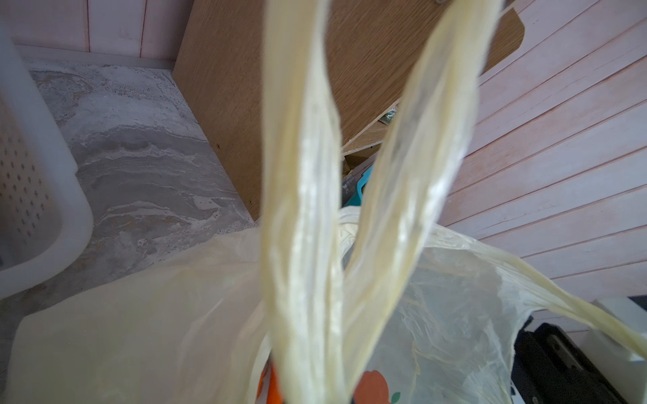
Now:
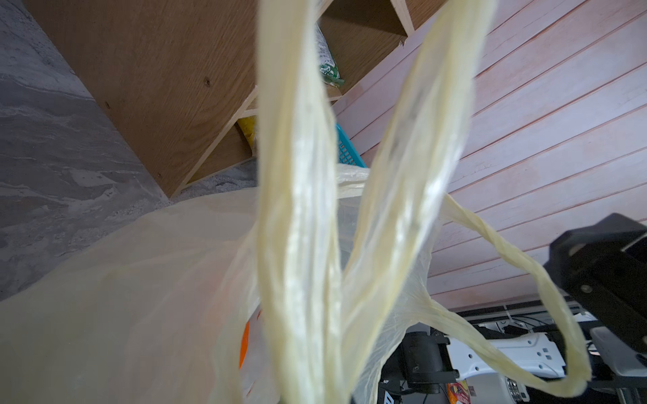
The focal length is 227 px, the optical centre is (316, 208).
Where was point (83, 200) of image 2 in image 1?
[200, 220]
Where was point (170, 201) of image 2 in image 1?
[254, 224]
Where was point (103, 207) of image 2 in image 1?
[212, 226]
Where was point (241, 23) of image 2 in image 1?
[344, 95]
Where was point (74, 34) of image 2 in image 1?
[205, 96]
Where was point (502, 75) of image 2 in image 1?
[570, 115]
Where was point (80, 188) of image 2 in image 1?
[198, 210]
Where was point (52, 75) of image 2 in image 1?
[184, 124]
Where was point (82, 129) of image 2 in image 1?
[201, 164]
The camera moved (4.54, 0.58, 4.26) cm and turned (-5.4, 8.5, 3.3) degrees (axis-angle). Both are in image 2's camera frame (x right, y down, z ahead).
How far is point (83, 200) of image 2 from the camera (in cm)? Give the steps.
Match in image 1: (200, 220)
Lens distortion: small
Corrected for the turn = (200, 220) rotated by (5.4, -8.5, -3.3) degrees = (154, 207)
Shift in x = 154 - 83 = 71 px
Pixels from centre = 154 - 316 = -162 px
Depth = (focal length * move right - pixels from centre * move ahead) / shift = (227 * 4.54 - (-162) * 4.26) / 71 = (1030.58 - (-690.12)) / 71 = 1720.7 / 71 = 24.2 cm
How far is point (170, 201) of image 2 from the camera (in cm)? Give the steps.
Match in image 1: (254, 224)
Lens distortion: small
Corrected for the turn = (254, 224) rotated by (5.4, -8.5, -3.3) degrees = (217, 208)
Shift in x = 217 - 170 = 47 px
Pixels from centre = 217 - 316 = -99 px
Depth = (focal length * move right - pixels from centre * move ahead) / shift = (227 * 4.54 - (-99) * 4.26) / 47 = (1030.58 - (-421.74)) / 47 = 1452.32 / 47 = 30.9 cm
